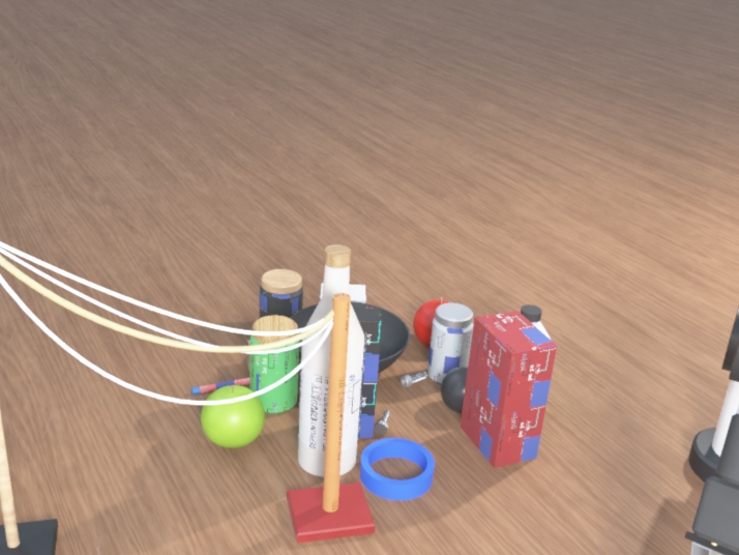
> What's the distance from my viewpoint to the bottle located at <320, 375>?
Estimated at 3.4 feet.
> How far is point <25, 100> away from the box located at <507, 387>?
Around 6.4 feet, point to point.
> How far from the camera would you say the box located at <507, 387> is?
Approximately 3.6 feet.
> As seen in the photo, which lies farther from the camera: point <490, 381> or point <25, 100>?
The farther one is point <25, 100>.
